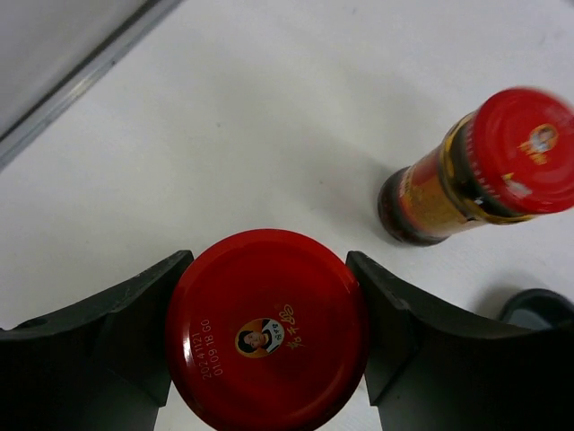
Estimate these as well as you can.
From the point at (249, 259) to the red-capped jar at pixel (266, 328) it is 2 cm.
Measured from the camera, the farther of the point at (343, 211) and the red-capped jar at pixel (266, 328) is the point at (343, 211).
Along the camera's viewing axis, the metal strip at pixel (81, 76) is 30 cm out.
The additional distance from the camera to the point at (346, 233), beyond the point at (257, 268), is 18 cm.
For the point at (42, 202) versus the point at (539, 109), closer to the camera is the point at (539, 109).
In camera coordinates, the point at (249, 259) has a depth of 11 cm.
